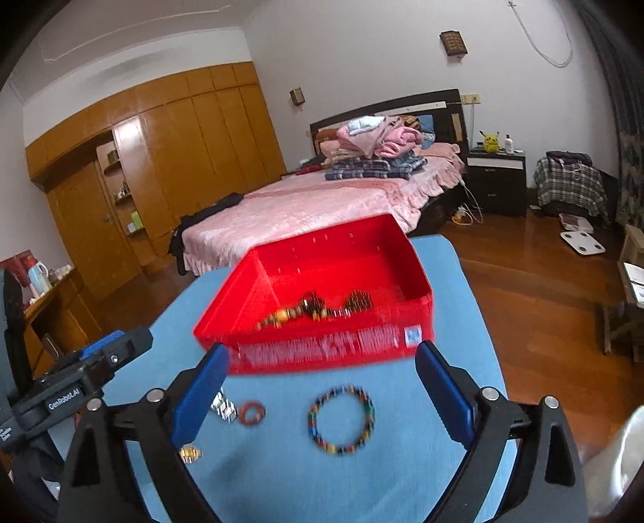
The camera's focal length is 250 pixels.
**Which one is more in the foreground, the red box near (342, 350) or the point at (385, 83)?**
The red box near (342, 350) is nearer.

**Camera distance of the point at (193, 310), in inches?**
It's 16.7 inches away.

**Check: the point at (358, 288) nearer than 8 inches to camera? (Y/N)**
N.

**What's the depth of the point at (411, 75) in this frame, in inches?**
Its depth is about 64.6 inches.

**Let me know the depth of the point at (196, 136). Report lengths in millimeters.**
Depth: 2612 millimeters.

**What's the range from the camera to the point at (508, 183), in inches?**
The depth is 52.2 inches.

